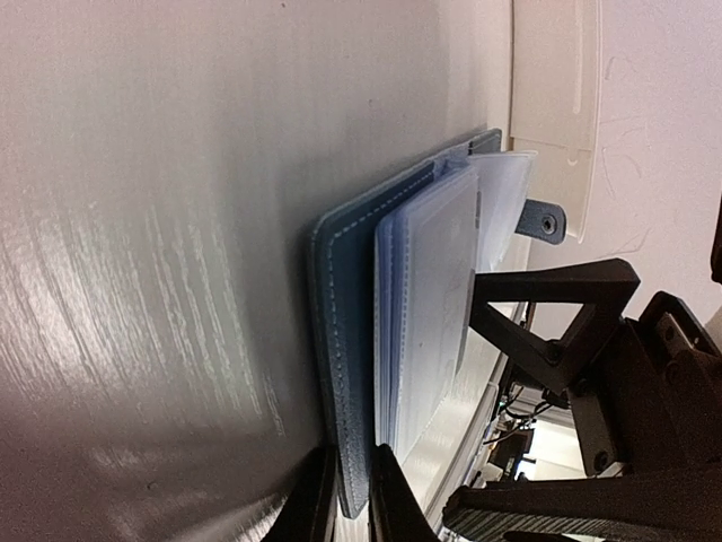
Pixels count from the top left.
[request] Okay, how far behind point 392,263 does point 536,143 sit? Reply in plain English.
[reply] The gap is 0.166 metres.
[request] Find the depth of point 437,379. Reply in plain English.
[reply] About 0.126 metres.
[request] Is point 156,102 or is point 408,31 the farther one from the camera? Reply in plain English.
[reply] Point 408,31, it's more distant.
[request] How much deeper does point 452,358 sit in the image than point 252,322? Reply in plain English.
[reply] Close to 0.077 metres.
[request] Point 452,358 and point 408,31: distance? Reply in plain English.
[reply] The distance is about 0.112 metres.
